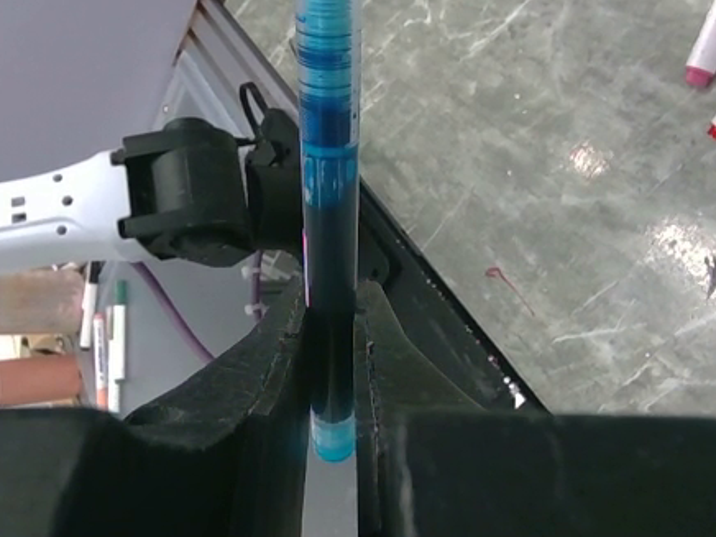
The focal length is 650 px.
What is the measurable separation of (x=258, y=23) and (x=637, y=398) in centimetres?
44.2

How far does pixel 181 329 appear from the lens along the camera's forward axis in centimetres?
66.8

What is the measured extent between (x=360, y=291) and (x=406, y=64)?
1.105 feet

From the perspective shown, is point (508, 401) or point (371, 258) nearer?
point (508, 401)

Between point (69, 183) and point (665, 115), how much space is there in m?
0.34

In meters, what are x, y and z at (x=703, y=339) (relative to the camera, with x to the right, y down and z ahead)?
(0.157, 0.032, 0.296)

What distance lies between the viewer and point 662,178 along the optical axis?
30.7 centimetres

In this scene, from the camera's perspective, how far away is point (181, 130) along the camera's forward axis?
0.40m

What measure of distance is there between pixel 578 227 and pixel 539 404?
100mm

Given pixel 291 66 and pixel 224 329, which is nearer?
pixel 291 66

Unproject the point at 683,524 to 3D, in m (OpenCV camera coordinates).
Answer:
(0.015, 0.012, 0.031)

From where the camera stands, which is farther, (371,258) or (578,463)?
(371,258)

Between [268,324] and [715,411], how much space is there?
25.9 cm

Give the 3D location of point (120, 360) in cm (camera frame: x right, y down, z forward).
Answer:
(-28.2, 10.8, 77.4)

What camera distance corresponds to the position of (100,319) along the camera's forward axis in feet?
2.67

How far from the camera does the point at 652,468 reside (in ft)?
0.11

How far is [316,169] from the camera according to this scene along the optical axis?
0.342 ft

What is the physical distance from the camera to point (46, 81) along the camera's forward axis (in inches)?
24.68

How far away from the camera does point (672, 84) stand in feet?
0.99

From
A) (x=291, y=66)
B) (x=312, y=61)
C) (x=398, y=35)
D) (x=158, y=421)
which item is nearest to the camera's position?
(x=158, y=421)

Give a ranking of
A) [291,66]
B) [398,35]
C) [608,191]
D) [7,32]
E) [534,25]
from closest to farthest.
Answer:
[608,191], [534,25], [398,35], [291,66], [7,32]

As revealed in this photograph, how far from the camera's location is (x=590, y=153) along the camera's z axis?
334mm
